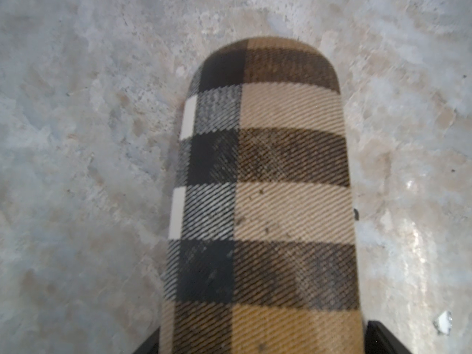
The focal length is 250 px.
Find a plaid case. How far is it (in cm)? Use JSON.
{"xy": [261, 326], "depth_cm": 6.6}
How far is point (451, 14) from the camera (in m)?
0.13
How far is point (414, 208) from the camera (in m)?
0.11
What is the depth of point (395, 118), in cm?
11.8
